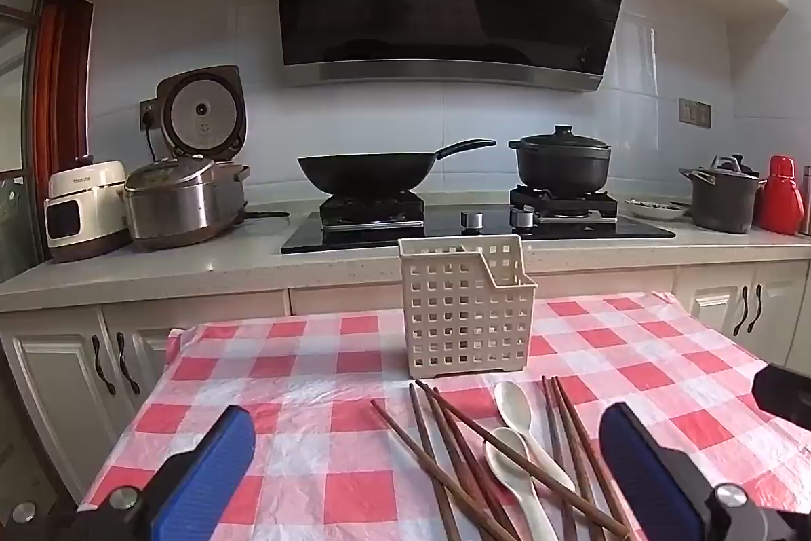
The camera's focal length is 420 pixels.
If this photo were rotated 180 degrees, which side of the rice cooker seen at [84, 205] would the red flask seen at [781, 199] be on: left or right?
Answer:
left
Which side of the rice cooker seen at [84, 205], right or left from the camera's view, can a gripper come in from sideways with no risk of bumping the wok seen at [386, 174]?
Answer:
left
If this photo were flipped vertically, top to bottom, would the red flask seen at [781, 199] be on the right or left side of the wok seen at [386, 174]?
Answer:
right
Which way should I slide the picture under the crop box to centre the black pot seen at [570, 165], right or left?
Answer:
left
